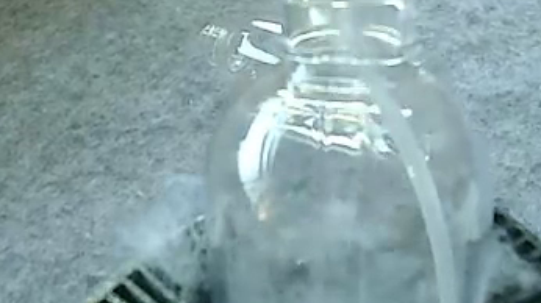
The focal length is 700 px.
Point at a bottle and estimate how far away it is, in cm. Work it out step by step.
Position in the image: (319, 256)
Edge pixels: (208, 224), (490, 224)
Size in the image = 490 − 208 = 282 px
True size ≈ 5.0 cm
Distance from the camera = focal length × true size ÷ size in the image = 700 × 5.0 ÷ 282 = 12.4 cm
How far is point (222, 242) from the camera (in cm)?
12.8
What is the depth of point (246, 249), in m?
0.126
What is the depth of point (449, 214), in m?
0.122
